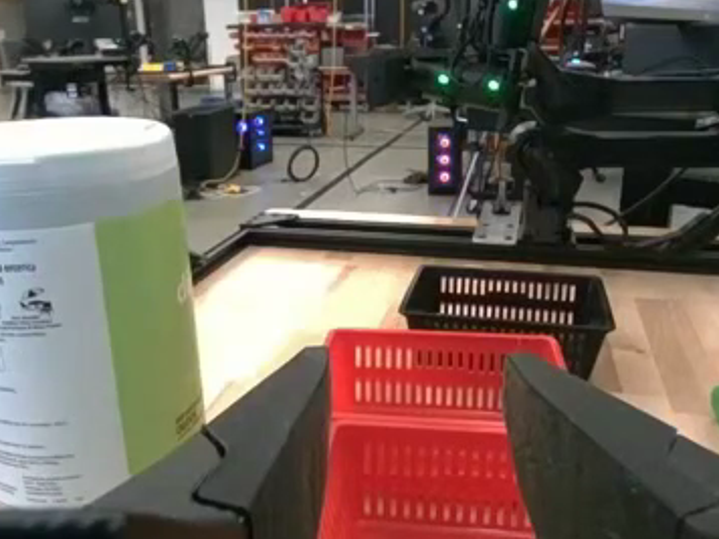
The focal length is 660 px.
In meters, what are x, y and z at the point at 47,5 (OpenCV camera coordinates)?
(-2.012, -1.704, 4.162)

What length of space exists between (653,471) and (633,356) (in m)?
0.49

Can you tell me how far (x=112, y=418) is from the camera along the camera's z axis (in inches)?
11.26

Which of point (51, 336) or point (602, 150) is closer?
point (51, 336)

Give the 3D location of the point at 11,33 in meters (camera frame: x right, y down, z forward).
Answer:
(-2.493, -1.689, 4.620)

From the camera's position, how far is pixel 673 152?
66.9cm

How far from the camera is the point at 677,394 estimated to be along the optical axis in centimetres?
46.7

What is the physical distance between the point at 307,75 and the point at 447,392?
4.33m

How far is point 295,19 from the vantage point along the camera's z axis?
4369 millimetres

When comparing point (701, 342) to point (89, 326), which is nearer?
point (89, 326)

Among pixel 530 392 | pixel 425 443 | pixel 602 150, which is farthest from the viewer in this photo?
pixel 602 150

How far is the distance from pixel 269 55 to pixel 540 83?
407.8cm

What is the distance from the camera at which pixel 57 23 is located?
4198 mm

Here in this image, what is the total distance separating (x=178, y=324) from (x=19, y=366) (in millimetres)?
69

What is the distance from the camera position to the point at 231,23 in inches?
177.04

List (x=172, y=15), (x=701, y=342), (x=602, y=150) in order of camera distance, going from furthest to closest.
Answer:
(x=172, y=15) → (x=602, y=150) → (x=701, y=342)

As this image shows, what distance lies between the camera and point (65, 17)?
13.828 feet

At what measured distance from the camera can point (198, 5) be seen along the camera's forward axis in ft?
14.74

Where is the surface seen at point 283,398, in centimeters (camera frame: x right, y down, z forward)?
(-1.0, 1.7, 8.5)

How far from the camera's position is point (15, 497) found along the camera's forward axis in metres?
0.30

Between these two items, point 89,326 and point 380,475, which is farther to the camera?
point 380,475

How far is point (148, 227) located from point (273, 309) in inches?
12.22

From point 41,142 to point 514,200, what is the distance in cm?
58.8
